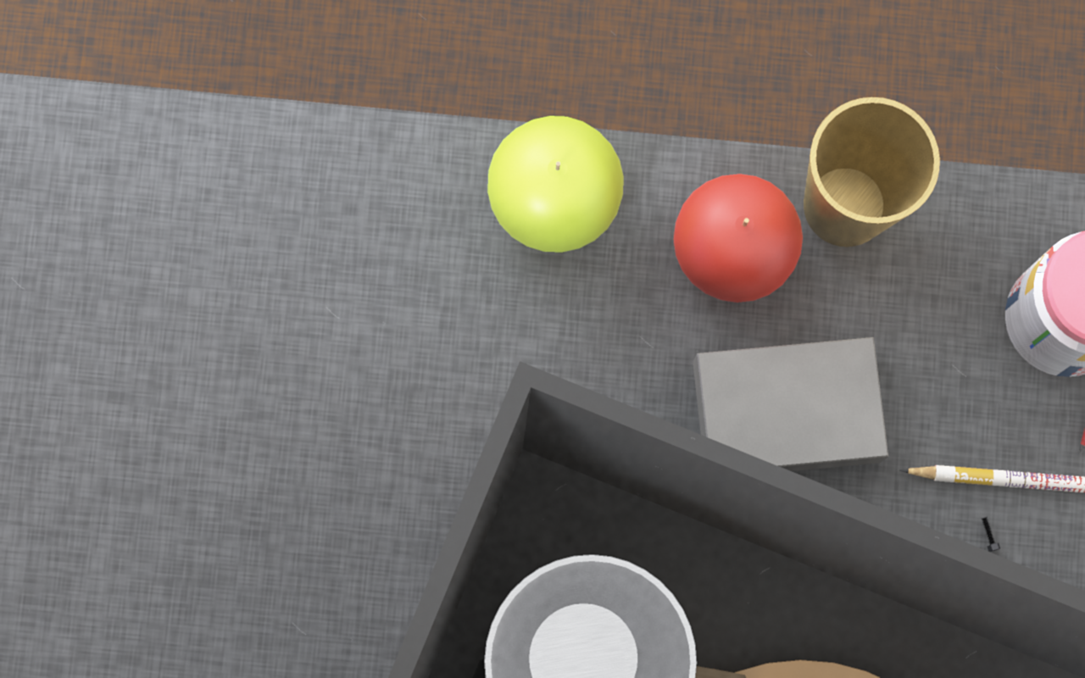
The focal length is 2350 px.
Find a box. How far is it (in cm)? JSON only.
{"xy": [795, 402], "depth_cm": 131.1}
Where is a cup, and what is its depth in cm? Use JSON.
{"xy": [868, 170], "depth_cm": 135.5}
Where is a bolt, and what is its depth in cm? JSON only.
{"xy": [990, 536], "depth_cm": 132.5}
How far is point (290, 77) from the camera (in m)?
2.32
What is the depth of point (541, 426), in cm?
122.0
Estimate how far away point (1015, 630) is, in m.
1.25
